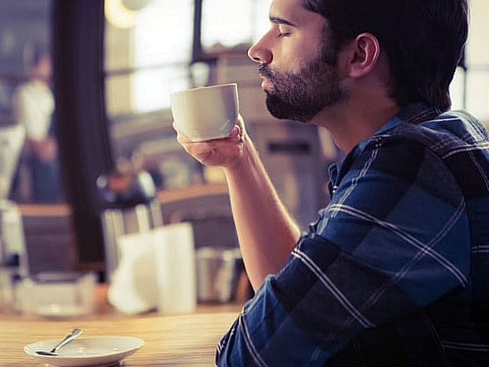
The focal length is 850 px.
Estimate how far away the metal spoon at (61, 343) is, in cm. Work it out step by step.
Edges: (38, 355), (82, 330)
Real span parallel to the image plane ≈ 6.0 cm
Span in pixels = √((82 - 38)² + (355 - 330)²) = 51 px
Depth = focal length × real span / span in pixels = 850 × 6.0 / 51 = 100.0 cm
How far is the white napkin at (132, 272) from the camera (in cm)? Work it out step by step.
Edges: (128, 235), (134, 314)
Real span parallel to the image plane ≈ 20.1 cm
Span in pixels = √((134 - 128)² + (314 - 235)²) = 79 px
Depth = focal length × real span / span in pixels = 850 × 20.1 / 79 = 216.3 cm
